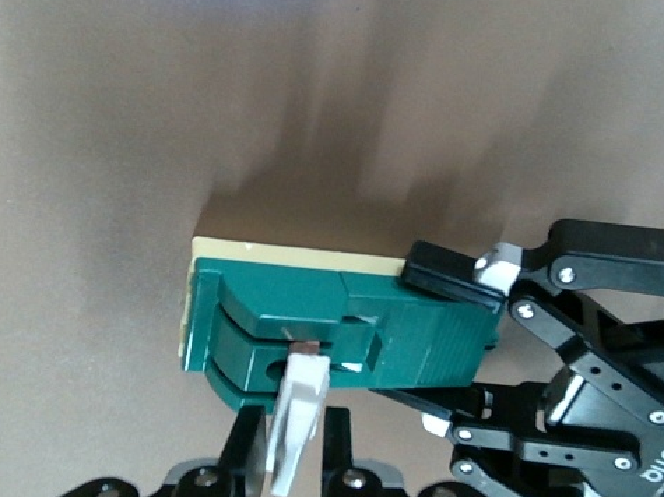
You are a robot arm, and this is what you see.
**Question:** How far away from the viewer does the surface at <71, 453> sit? [centimetres]
**Answer:** 22.0

**Question:** nearer the camera? the surface at <213, 183> or the surface at <3, 460>
**Answer:** surface at <213, 183>

**Question:** Can you tell how far the surface at <411, 274> is from the camera? [centimetres]
**Answer:** 17.4

**Question:** Please report the distance between the lens and the surface at <534, 436>. [centimetres]
**Answer:** 18.8

**Question:** Tell me the distance from the camera to the surface at <477, 120>. [centimetres]
**Answer:** 18.6

**Question:** Looking at this photo, what's the depth of the surface at <113, 131>? [centimetres]
**Answer:** 16.4

**Question:** In three-dimensional space, how far apart are the surface at <213, 183> and the surface at <534, 436>? [centimetres]
**Answer:** 14.0

